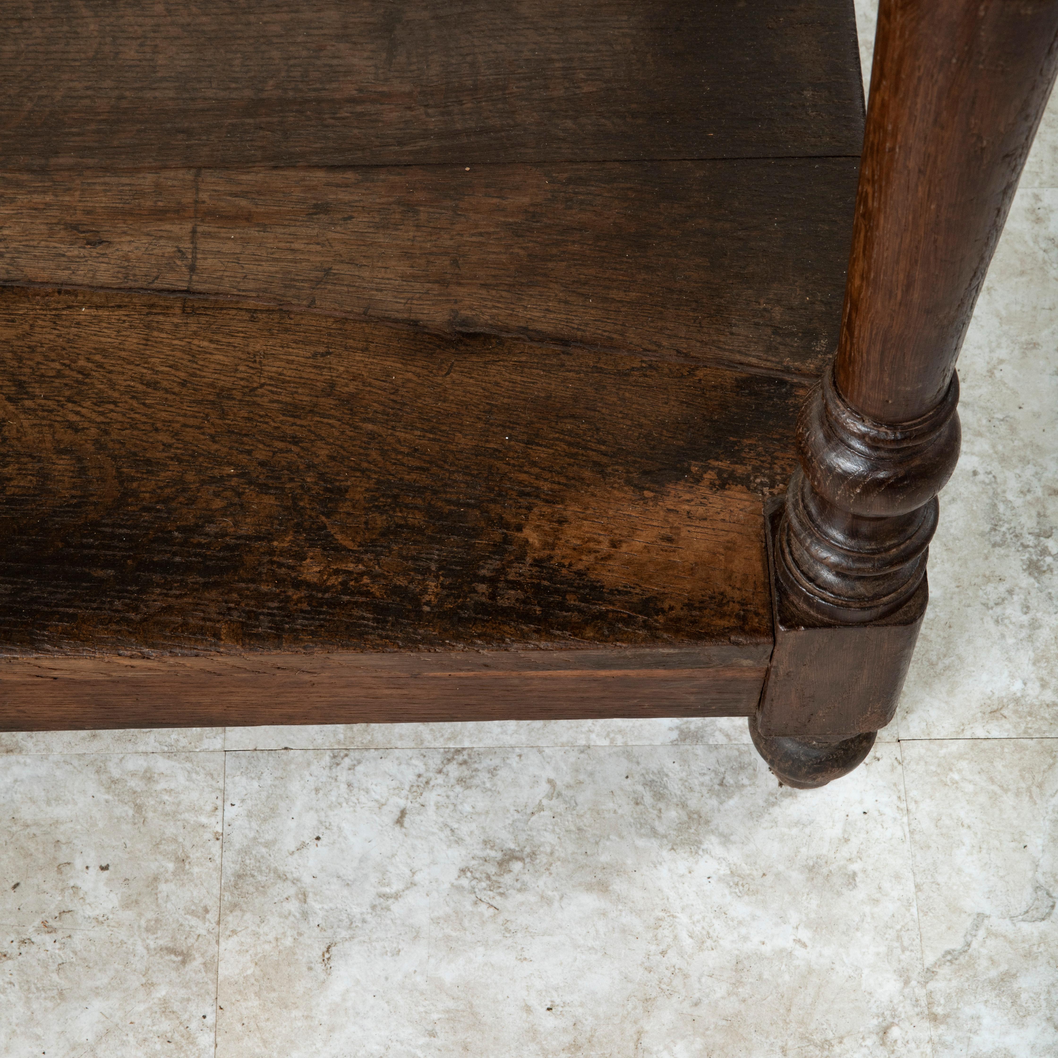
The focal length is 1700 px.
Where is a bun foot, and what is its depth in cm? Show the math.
Location: (810, 757)
Edges: (761, 755), (865, 757)
Size in the image = √((865 - 761)² + (757 - 755)²) = 104 px
True size ≈ 5.7 cm
Distance = focal length · true size / size in the image = 1700 · 5.7 / 104 = 93.2 cm
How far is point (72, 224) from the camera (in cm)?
91.0
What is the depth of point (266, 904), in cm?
98.3
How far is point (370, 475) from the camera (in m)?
0.818
